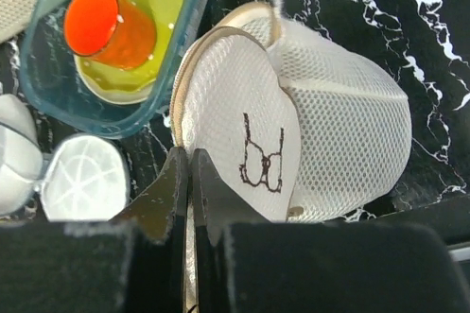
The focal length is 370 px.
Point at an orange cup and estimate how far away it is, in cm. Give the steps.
Pixel: (101, 25)
Edge pixels: (69, 5), (147, 57)
Size in the image = √((147 − 69)² + (57 − 5)²) = 94 px
True size ≈ 11.5 cm
Depth = focal length × true size ÷ size in the image = 370 × 11.5 ÷ 94 = 45.3 cm
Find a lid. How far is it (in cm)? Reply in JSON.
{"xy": [243, 124], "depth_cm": 18.2}
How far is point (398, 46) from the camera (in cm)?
37.9
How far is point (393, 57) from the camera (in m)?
0.380
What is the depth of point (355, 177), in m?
0.265
